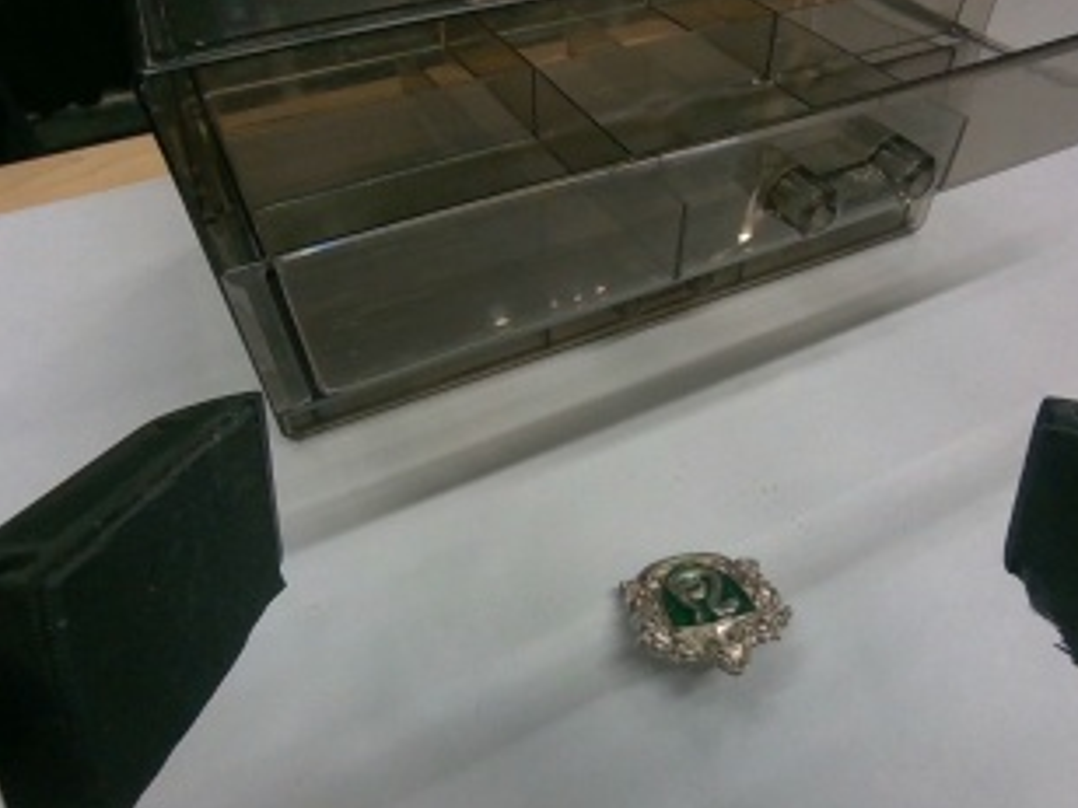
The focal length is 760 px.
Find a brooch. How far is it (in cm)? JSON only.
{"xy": [701, 599], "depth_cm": 16.9}
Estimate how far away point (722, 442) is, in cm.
21.6
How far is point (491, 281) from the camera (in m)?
0.131
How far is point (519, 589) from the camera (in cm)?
18.5
